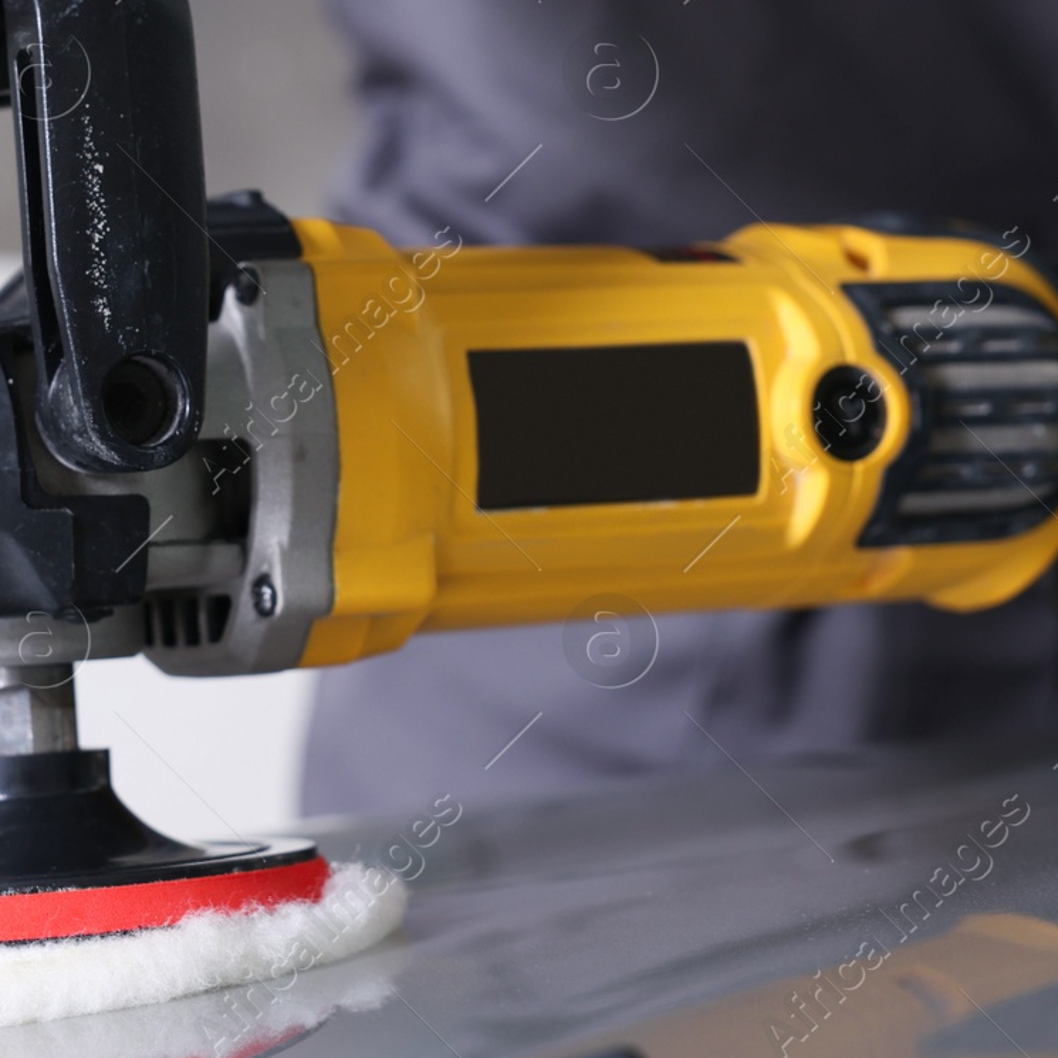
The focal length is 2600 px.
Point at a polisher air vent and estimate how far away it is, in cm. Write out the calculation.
Pixel: (977, 411)
Endpoints: (973, 280), (982, 541)
Span in the image = √((982 − 973)² + (541 − 280)²) = 261 px
Physical span ≈ 7.6 cm
Distance = focal length × physical span ÷ span in the image = 2600 × 7.6 ÷ 261 = 75.7 cm
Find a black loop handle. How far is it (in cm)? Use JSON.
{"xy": [66, 175], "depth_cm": 58.1}
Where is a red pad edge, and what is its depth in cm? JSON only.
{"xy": [14, 913], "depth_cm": 60.0}
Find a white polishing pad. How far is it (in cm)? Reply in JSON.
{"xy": [37, 973], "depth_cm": 59.4}
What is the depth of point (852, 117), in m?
0.98
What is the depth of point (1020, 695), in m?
0.97
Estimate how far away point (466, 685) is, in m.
1.03
